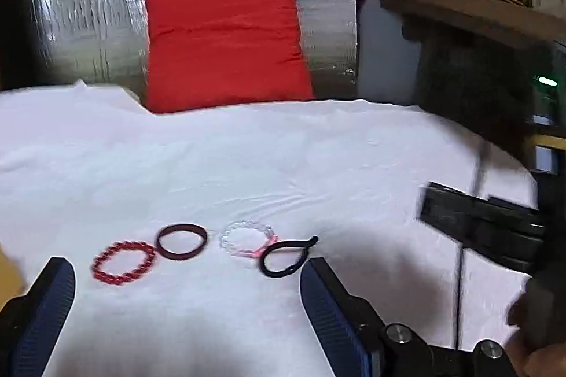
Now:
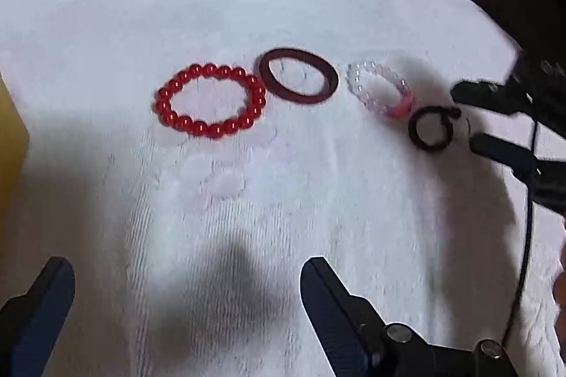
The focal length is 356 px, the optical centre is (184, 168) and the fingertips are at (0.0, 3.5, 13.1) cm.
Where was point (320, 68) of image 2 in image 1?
[200, 233]
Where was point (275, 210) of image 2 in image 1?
[142, 321]
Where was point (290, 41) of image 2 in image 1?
[186, 217]
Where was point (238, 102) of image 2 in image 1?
[138, 262]
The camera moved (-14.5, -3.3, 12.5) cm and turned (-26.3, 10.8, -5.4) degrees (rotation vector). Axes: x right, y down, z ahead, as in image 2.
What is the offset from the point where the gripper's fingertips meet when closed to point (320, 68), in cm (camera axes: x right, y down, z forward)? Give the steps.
Same point in image 1: (200, 233)
Lens distortion: significant, but it mostly cancels in the depth
With the camera's turn undone = (200, 233) rotated by (26.3, -10.8, 5.4) degrees = (133, 64)
Parallax in x = 133 - 320 = -187 px
Pixels from centre = 133 - 184 = -51 px
Depth = (focal length * move right - pixels from centre * move ahead) / parallax = (356 * (-14.5) - (-51) * 12.5) / (-187) = (-5162 - (-637.5)) / (-187) = -4524.5 / (-187) = 24.2 cm
Right of the camera ~ 10.0 cm
Down from the camera ~ -7.4 cm
Offset = (right, down, depth) - fingertips = (10.0, -7.4, 24.2) - (0.0, 3.5, 13.1) = (10.0, -10.9, 11.1) cm
Between the fingers? no
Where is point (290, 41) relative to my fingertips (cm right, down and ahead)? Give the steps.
Same point in image 1: (186, 217)
Lens distortion: significant, but it mostly cancels in the depth
With the camera's turn undone = (186, 217) rotated by (26.3, -10.8, 5.4) degrees = (119, 45)
Parallax in x = 119 - 290 = -171 px
Pixels from centre = 119 - 184 = -65 px
Depth = (focal length * move right - pixels from centre * move ahead) / parallax = (356 * (-14.5) - (-65) * 12.5) / (-171) = (-5162 - (-812.5)) / (-171) = -4349.5 / (-171) = 25.4 cm
Right of the camera ~ 8.2 cm
Down from the camera ~ -9.8 cm
Offset = (right, down, depth) - fingertips = (8.2, -9.8, 25.4) - (0.0, 3.5, 13.1) = (8.2, -13.3, 12.3) cm
Between the fingers? no
